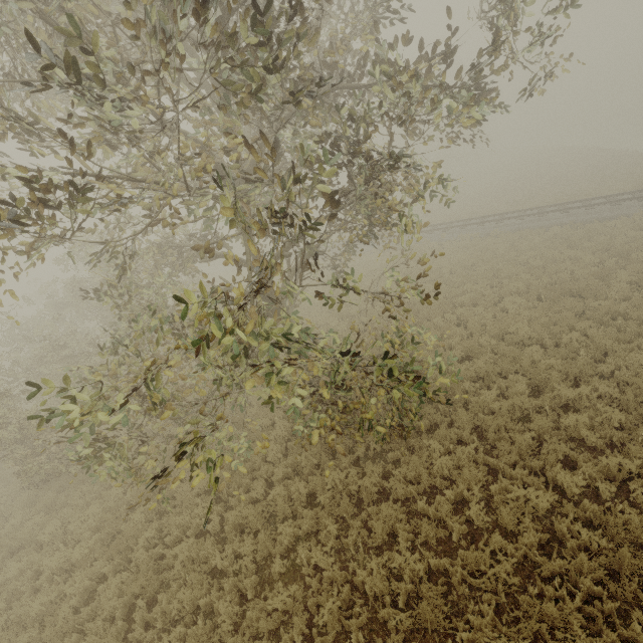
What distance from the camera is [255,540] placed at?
7.72 m

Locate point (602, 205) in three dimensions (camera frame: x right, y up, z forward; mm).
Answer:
(17401, 7191, 19922)

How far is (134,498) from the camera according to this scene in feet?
33.1

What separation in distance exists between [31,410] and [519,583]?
561 inches

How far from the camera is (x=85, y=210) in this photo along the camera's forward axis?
3.55 meters

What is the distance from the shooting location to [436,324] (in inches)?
549

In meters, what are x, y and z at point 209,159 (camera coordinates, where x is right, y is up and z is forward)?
(-1.23, 1.78, 3.53)

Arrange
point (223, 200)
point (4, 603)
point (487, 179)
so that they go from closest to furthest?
1. point (223, 200)
2. point (4, 603)
3. point (487, 179)

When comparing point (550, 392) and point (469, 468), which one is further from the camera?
point (550, 392)

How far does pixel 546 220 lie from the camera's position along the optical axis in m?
20.8

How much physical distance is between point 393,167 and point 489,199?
98.1ft

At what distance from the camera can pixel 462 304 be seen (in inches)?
597

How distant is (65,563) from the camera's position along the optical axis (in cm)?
866

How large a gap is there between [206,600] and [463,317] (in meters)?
12.8

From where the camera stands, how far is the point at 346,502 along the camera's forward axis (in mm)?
7625

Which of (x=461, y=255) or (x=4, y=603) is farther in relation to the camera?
(x=461, y=255)

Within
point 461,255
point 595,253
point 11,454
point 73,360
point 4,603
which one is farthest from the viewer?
point 461,255

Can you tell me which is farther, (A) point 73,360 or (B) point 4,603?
(A) point 73,360

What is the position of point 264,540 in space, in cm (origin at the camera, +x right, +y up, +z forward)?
(-131, -504, 741)
